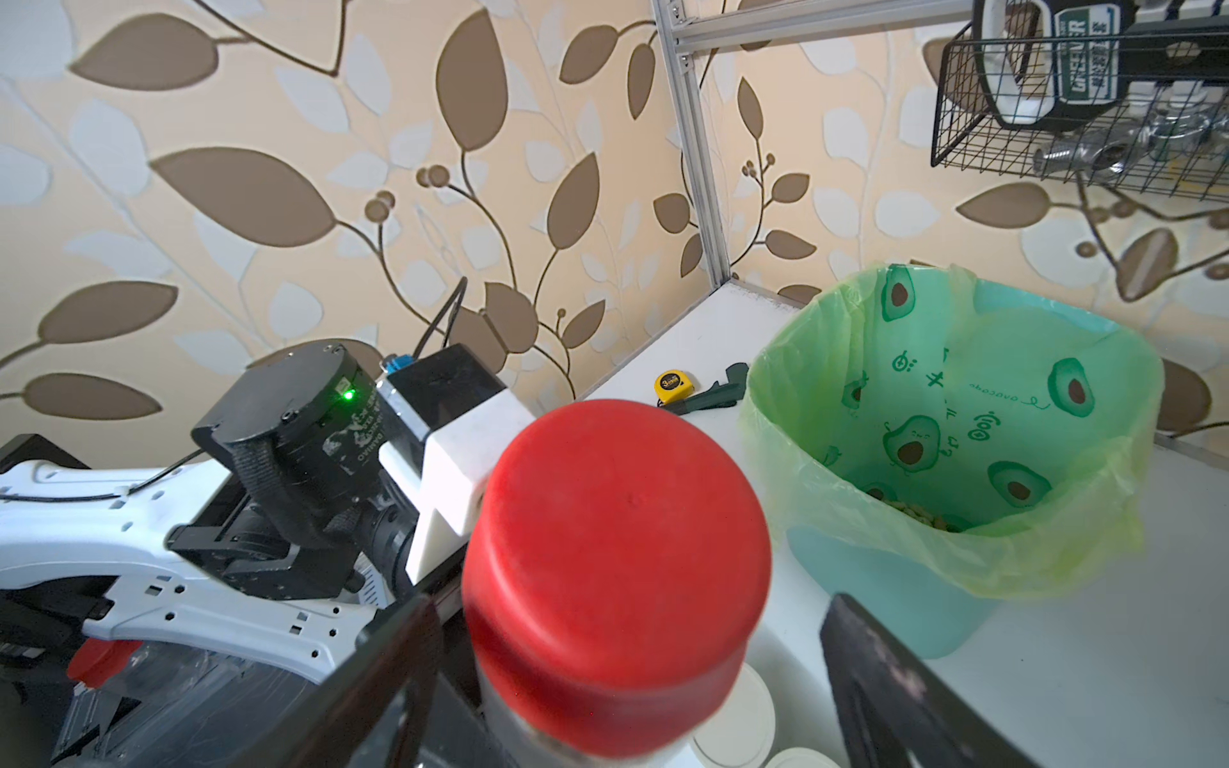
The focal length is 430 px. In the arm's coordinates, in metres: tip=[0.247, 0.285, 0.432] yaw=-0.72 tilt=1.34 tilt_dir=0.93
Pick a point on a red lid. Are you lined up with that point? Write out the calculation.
Red lid: pixel (621, 555)
Spot straight below the gripper: (627, 621)
Gap right in the image: about 0.005 m
Gap up in the image: about 0.003 m
Image right, in the arm's axes = (cos(yaw), sin(yaw)) = (cos(-0.72), sin(-0.72)) = (0.752, -0.659)
Image up, in the arm's axes = (-sin(yaw), cos(yaw)) = (0.659, 0.752)
Move = gap right * image right + gap up * image up = 0.005 * (0.752, -0.659) + 0.003 * (0.659, 0.752) = (0.006, -0.001) m
Target = tip + move = (0.247, 0.285) + (0.006, -0.001) = (0.253, 0.284) m
Distance to move = sqrt(0.006^2 + (-0.001)^2) = 0.006 m
Lined up (within 0.02 m)? 0.006 < 0.02, so yes
